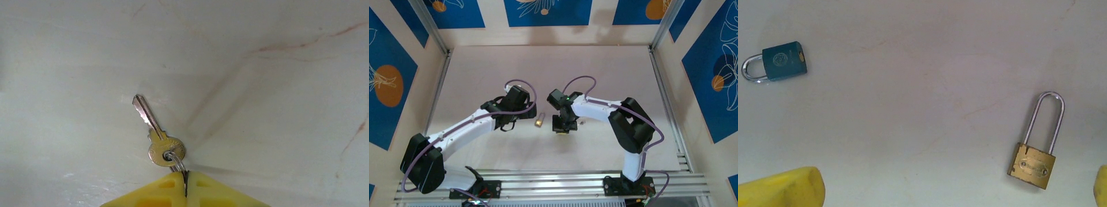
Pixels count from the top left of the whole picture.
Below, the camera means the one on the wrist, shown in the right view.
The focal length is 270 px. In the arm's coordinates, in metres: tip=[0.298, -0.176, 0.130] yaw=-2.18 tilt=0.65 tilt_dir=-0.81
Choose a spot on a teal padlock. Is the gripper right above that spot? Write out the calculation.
Teal padlock: pixel (783, 61)
Where the gripper would land: (936, 154)
Error right in the image ≈ -0.112 m
Error up in the image ≈ 0.069 m
Image right, in the arm's axes = (cos(yaw), sin(yaw)) = (cos(-2.18), sin(-2.18)) = (-0.572, -0.820)
Image up, in the arm's axes = (-sin(yaw), cos(yaw)) = (0.820, -0.572)
Move = error right × image right + error up × image up = -0.112 × (-0.572, -0.820) + 0.069 × (0.820, -0.572) = (0.121, 0.052) m
New position = tip + move = (0.298, -0.176) + (0.121, 0.052) = (0.419, -0.124) m
Length of the move = √(0.121² + 0.052²) = 0.132 m
Lined up (within 0.02 m)? 0.132 ≥ 0.02, so no
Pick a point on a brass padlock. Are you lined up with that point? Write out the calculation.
Brass padlock: pixel (1033, 160)
Where the gripper would land: (936, 154)
Error right in the image ≈ 0.071 m
Error up in the image ≈ -0.005 m
Image right, in the arm's axes = (cos(yaw), sin(yaw)) = (cos(-2.18), sin(-2.18)) = (-0.572, -0.820)
Image up, in the arm's axes = (-sin(yaw), cos(yaw)) = (0.820, -0.572)
Move = error right × image right + error up × image up = 0.071 × (-0.572, -0.820) + (-0.005) × (0.820, -0.572) = (-0.045, -0.055) m
New position = tip + move = (0.298, -0.176) + (-0.045, -0.055) = (0.253, -0.231) m
Length of the move = √((-0.045)² + (-0.055)²) = 0.071 m
Lined up (within 0.02 m)? 0.071 ≥ 0.02, so no
